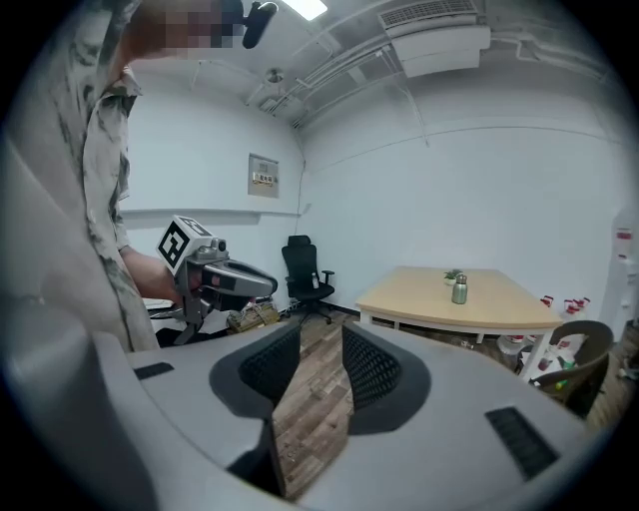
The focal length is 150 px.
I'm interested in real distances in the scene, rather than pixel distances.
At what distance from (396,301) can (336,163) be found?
2.012 meters

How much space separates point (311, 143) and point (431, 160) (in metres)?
1.895

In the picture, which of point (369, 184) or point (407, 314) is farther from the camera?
point (369, 184)

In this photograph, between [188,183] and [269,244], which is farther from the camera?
[269,244]

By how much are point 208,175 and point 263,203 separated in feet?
2.552

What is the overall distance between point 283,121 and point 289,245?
2.088m

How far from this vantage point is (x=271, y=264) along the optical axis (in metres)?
2.144

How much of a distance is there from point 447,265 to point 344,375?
1468mm

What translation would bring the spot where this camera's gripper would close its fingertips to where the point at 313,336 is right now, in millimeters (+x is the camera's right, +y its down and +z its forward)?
(-92, 981, 1591)

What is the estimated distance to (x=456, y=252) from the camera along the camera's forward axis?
4.046ft

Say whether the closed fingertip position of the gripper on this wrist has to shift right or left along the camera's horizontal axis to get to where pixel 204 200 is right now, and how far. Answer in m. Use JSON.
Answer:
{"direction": "left", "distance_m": 1.287}

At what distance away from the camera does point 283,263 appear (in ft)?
7.507

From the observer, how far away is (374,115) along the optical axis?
5.021 ft

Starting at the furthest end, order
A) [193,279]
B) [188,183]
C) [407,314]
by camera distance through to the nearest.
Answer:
1. [188,183]
2. [407,314]
3. [193,279]

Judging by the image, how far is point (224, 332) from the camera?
1.605m

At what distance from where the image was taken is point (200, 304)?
0.555ft

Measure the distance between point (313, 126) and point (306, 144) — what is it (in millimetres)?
346

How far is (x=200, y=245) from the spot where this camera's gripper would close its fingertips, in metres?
0.193

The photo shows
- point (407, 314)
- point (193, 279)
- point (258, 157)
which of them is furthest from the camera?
point (258, 157)

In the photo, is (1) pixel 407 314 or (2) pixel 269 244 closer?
(1) pixel 407 314

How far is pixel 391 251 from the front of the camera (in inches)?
66.44

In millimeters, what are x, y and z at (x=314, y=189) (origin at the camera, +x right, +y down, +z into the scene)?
(-115, -1017, 2319)

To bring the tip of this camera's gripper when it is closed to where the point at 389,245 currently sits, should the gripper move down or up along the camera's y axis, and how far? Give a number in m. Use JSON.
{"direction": "up", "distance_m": 0.139}

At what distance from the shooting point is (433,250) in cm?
138.7

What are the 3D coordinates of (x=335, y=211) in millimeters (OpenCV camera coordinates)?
(213, -592, 2117)

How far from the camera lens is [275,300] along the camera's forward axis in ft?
7.219

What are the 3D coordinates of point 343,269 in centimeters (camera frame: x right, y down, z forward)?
(33.0, 25.7, 215.3)
